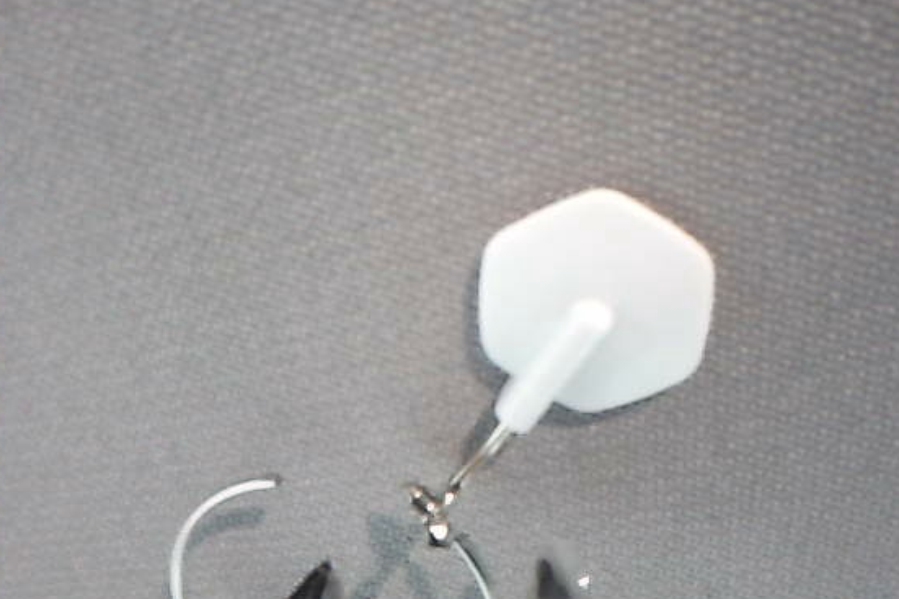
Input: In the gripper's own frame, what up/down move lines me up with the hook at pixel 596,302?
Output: 29 mm up
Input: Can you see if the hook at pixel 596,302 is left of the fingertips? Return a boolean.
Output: False
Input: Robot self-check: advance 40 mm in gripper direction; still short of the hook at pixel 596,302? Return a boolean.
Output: False
